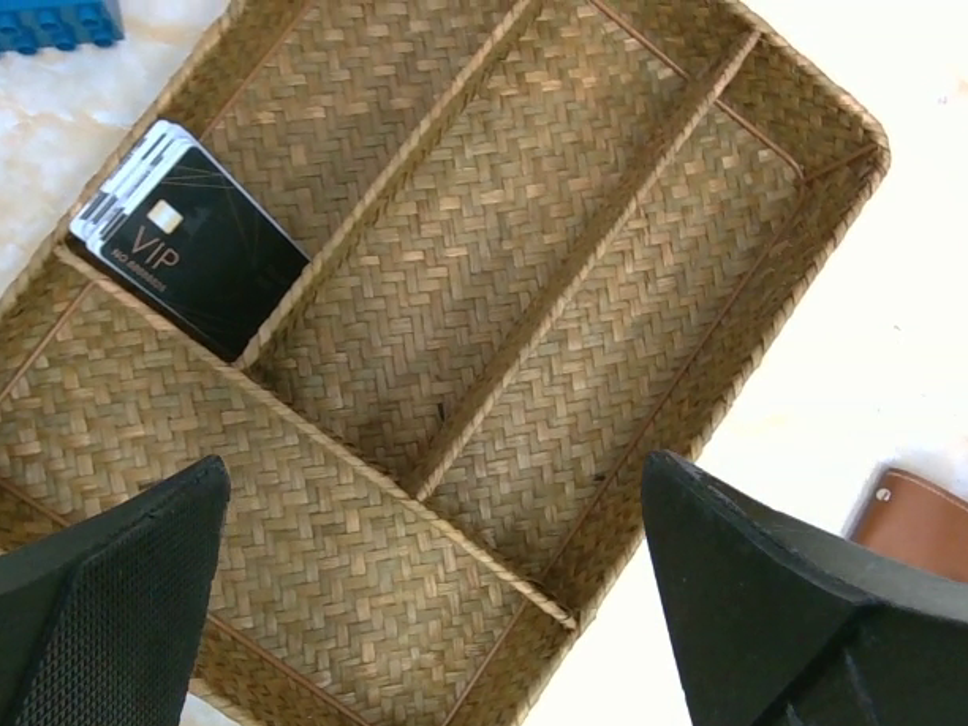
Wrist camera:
Q1. Measured only along the gripper's pointing direction, how far away from the fingertips is the brown card holder at pixel (922,529)? I need it in inches.
A1. About 3.3 inches.

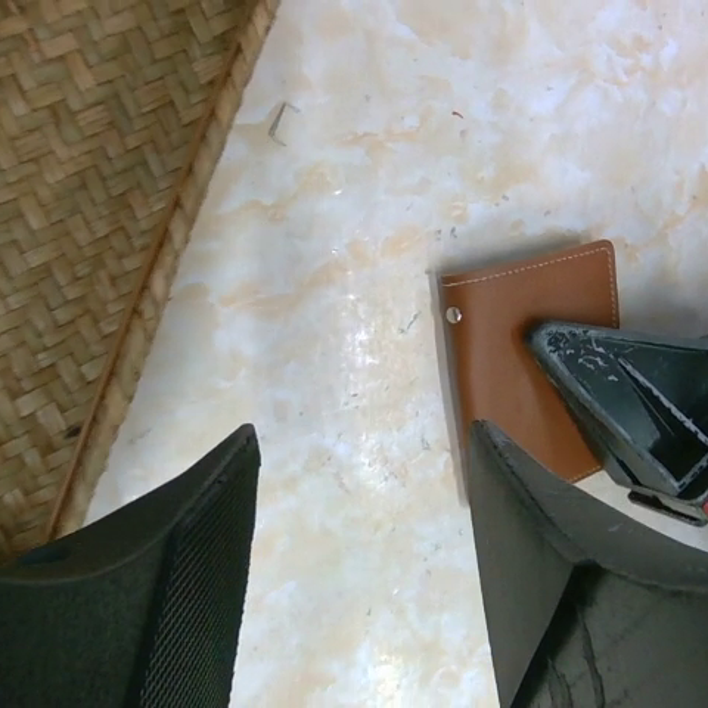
Q2. Measured only along the gripper's pointing direction, how far away from the fingertips is the brown card holder at pixel (558,286)? I need it in inches.
A2. About 4.3 inches.

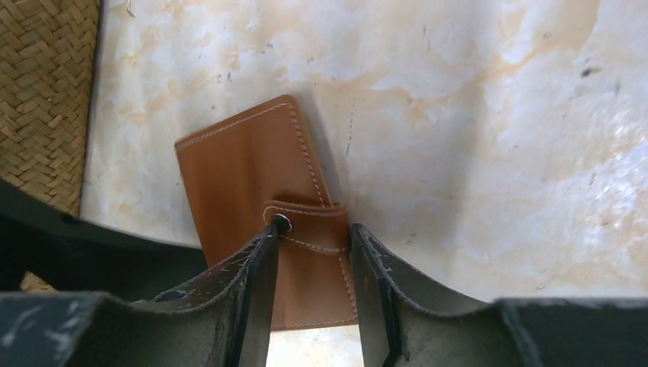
Q3. Measured only along the gripper's pointing direction, how far away from the fingertips is the brown card holder at pixel (248,160)? I need it in inches.
A3. About 1.0 inches.

